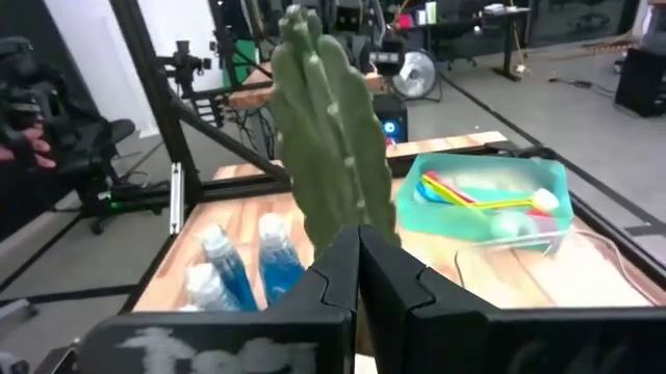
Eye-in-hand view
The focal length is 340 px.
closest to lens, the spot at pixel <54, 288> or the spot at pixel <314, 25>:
the spot at pixel <314, 25>
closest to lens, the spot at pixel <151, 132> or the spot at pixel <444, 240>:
the spot at pixel <444, 240>
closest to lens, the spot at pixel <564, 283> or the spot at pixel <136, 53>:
the spot at pixel <564, 283>
